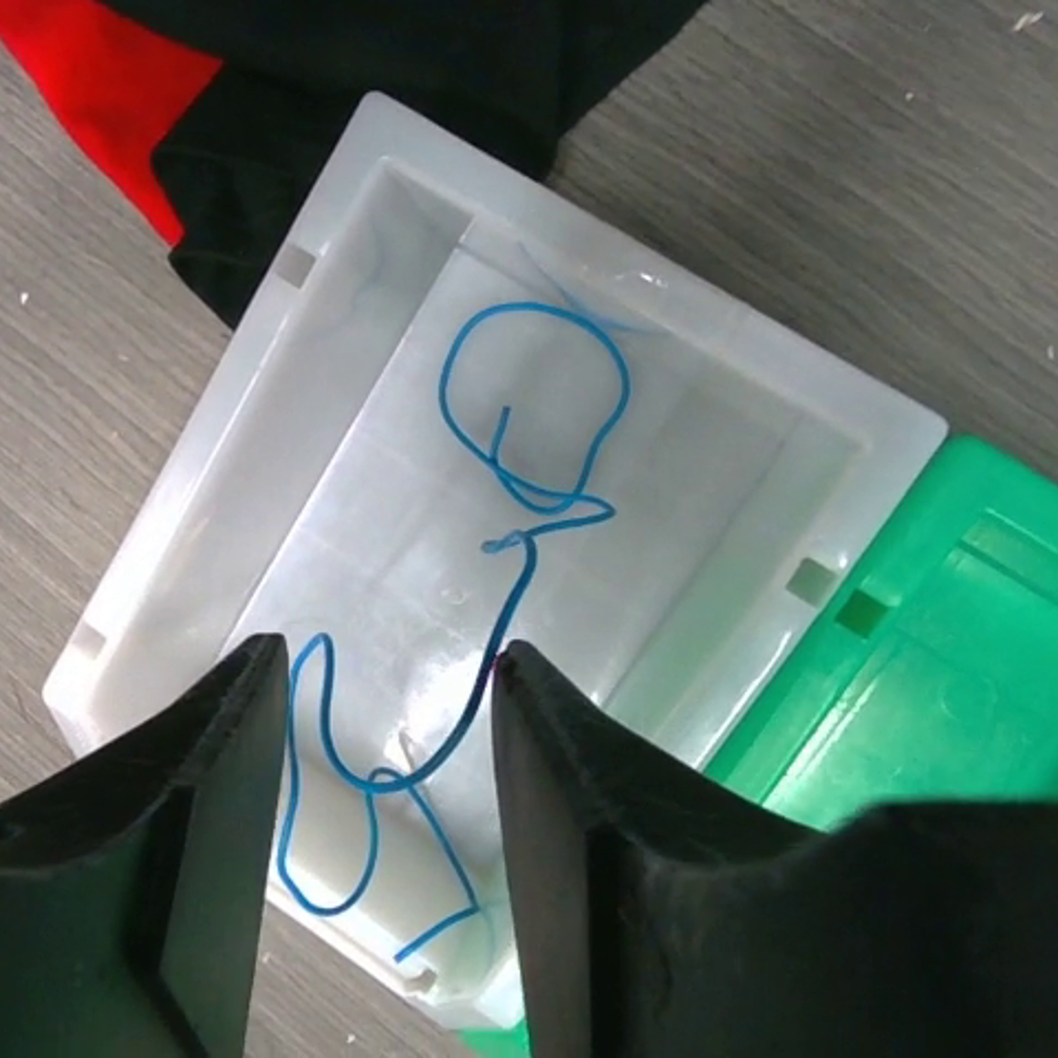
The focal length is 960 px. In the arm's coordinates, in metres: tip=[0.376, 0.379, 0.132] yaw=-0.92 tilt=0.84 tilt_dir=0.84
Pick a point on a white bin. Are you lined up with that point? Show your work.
White bin: at (241, 430)
Spot straight below the gripper: (475, 587)
Error right in the image ≈ -0.037 m
Error up in the image ≈ 0.038 m
Image right, in the arm's axes = (cos(yaw), sin(yaw)) = (cos(-0.92), sin(-0.92)) = (0.606, -0.796)
Image up, in the arm's axes = (-sin(yaw), cos(yaw)) = (0.796, 0.606)
Move = error right × image right + error up × image up = -0.037 × (0.606, -0.796) + 0.038 × (0.796, 0.606) = (0.008, 0.052) m
Target = tip + move = (0.376, 0.379) + (0.008, 0.052) = (0.384, 0.431) m
Distance to move = √(0.008² + 0.052²) = 0.053 m
Lined up (within 0.02 m)? 0.053 ≥ 0.02, so no
